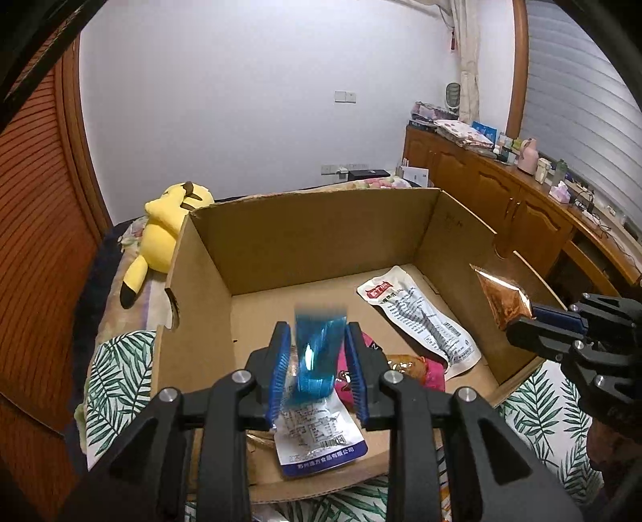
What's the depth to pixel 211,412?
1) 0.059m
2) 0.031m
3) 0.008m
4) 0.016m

1

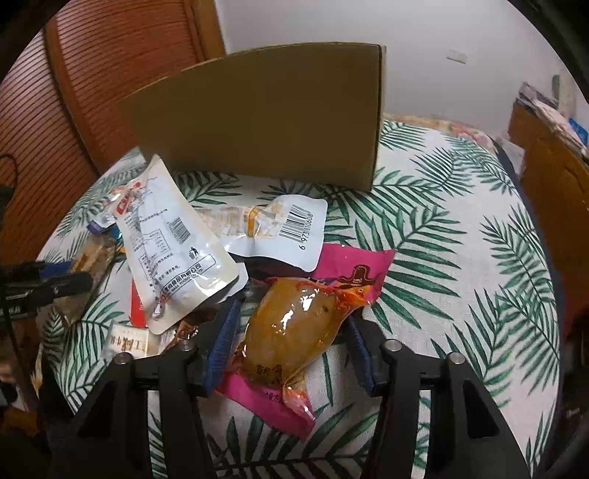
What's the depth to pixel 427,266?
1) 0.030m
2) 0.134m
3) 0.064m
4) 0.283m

2

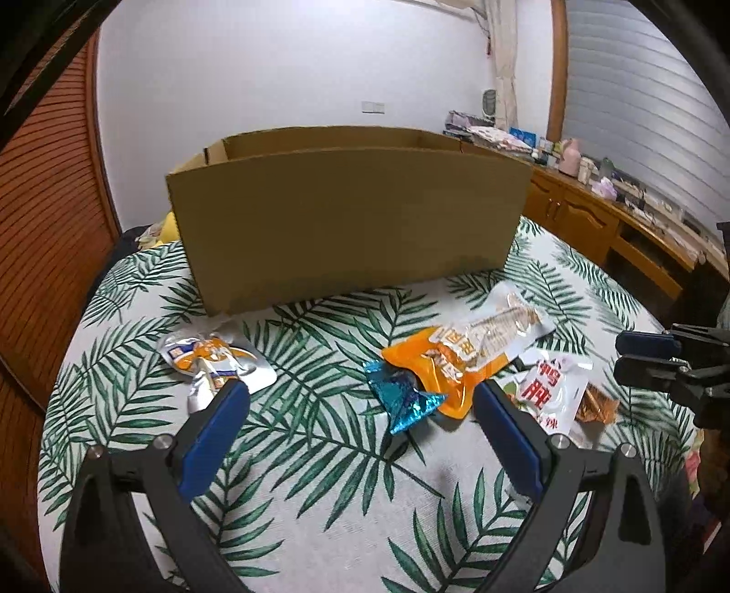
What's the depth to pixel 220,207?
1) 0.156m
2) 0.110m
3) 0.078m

1

